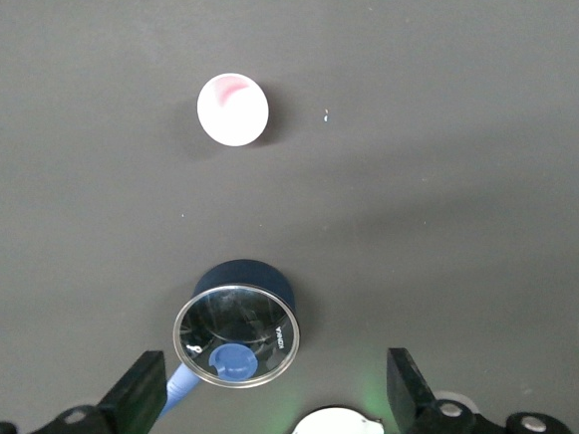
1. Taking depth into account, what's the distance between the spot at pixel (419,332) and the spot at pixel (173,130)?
Approximately 0.493 metres.
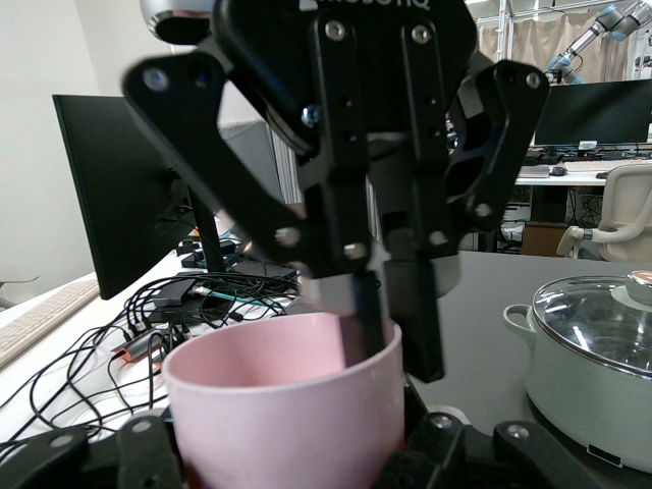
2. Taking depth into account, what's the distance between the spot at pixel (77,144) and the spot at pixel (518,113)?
Approximately 0.627 metres.
